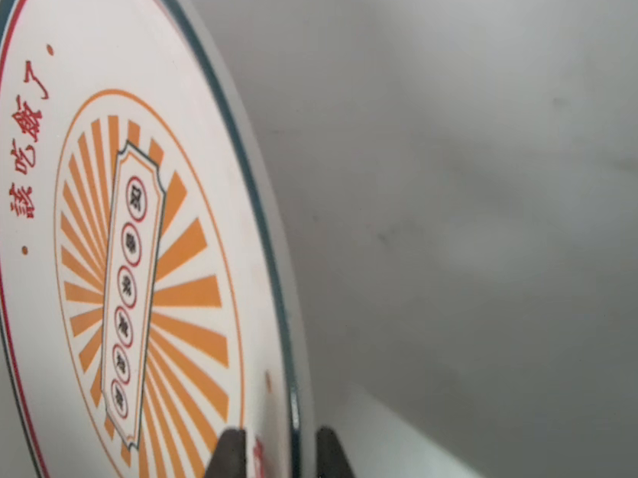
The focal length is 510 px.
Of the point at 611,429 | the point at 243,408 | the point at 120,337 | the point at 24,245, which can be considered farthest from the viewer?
the point at 24,245

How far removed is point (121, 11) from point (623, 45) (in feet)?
0.314

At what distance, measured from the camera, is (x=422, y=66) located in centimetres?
8.1

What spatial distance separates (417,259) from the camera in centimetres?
9.4

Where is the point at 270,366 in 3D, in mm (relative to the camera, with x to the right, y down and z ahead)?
(-9, 20, 93)

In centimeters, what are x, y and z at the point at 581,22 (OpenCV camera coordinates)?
(3.4, -2.6, 6.7)

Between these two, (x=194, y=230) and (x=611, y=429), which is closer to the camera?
(x=611, y=429)

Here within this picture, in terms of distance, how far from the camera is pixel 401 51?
0.082 meters

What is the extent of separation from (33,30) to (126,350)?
92 mm

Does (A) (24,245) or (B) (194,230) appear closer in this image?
(B) (194,230)

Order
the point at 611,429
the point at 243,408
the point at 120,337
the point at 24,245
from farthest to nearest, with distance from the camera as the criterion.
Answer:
the point at 24,245
the point at 120,337
the point at 243,408
the point at 611,429

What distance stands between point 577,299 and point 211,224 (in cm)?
6.7

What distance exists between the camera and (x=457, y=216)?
8.6cm

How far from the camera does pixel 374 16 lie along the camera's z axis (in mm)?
82

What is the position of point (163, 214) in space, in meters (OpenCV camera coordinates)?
(-0.038, -0.006, 0.123)

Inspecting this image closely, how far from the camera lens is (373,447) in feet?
0.372

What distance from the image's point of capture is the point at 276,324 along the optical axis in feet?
0.282

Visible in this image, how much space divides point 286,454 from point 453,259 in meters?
0.041

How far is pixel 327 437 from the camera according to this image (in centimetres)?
9.4

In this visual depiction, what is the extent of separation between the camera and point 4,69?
0.512 ft

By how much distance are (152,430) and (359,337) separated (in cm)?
7.2

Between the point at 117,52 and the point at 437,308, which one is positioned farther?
the point at 117,52

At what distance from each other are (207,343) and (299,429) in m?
0.041
